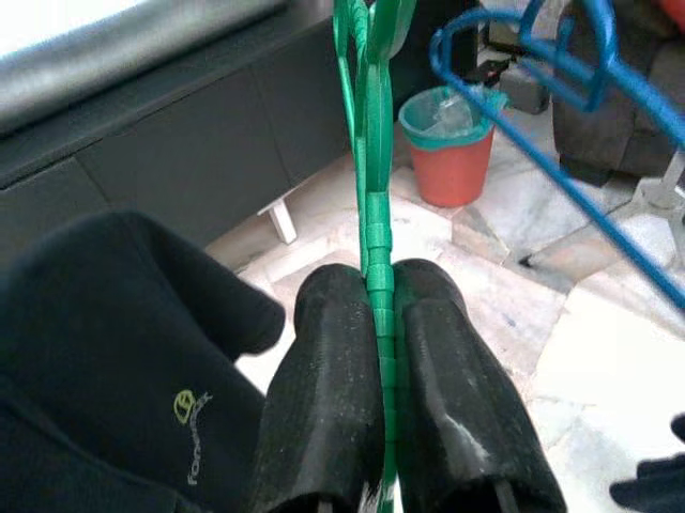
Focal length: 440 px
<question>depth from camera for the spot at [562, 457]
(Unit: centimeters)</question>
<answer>75.4 cm</answer>
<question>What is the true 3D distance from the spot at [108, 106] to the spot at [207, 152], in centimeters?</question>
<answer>19.4 cm</answer>
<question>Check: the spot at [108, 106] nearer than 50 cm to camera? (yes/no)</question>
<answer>no</answer>
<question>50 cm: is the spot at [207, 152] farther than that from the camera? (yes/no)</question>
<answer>yes</answer>
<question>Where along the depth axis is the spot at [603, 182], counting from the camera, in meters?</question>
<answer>1.186 m</answer>
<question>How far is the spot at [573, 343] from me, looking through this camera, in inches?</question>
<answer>35.2 in</answer>
